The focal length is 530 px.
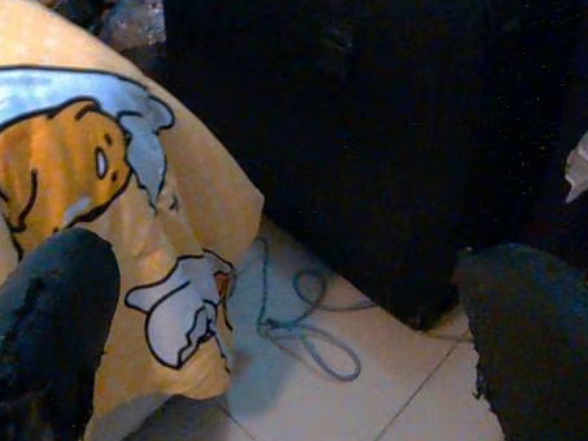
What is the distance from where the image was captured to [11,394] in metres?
0.058

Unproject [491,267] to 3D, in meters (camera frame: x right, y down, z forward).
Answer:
(0.033, 0.008, 0.093)

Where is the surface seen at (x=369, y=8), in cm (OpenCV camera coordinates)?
(9.3, -26.4, 66.1)

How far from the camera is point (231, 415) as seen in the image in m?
0.803

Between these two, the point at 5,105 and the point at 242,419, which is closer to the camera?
the point at 5,105

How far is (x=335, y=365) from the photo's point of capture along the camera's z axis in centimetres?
86.4

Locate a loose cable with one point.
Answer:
(301,319)

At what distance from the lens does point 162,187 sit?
1.829ft

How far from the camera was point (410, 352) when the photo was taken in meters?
0.875

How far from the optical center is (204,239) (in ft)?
2.209

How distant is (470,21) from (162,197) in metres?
0.385

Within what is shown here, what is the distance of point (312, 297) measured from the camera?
0.960 metres

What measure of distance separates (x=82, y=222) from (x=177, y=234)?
12.2cm

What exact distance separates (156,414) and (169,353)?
9.72 inches

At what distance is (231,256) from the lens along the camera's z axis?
749mm

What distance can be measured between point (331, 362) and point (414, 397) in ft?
0.447

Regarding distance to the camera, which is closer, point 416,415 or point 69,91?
point 69,91

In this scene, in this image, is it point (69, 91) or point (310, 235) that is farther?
point (310, 235)
